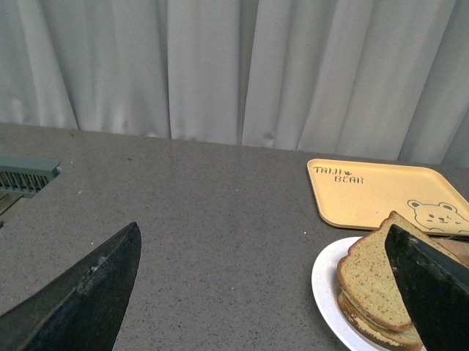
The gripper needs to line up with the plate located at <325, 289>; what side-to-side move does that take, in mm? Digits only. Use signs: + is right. +107
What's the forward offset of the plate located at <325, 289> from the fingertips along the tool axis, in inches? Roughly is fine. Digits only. 7
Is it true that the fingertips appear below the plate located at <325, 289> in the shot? no
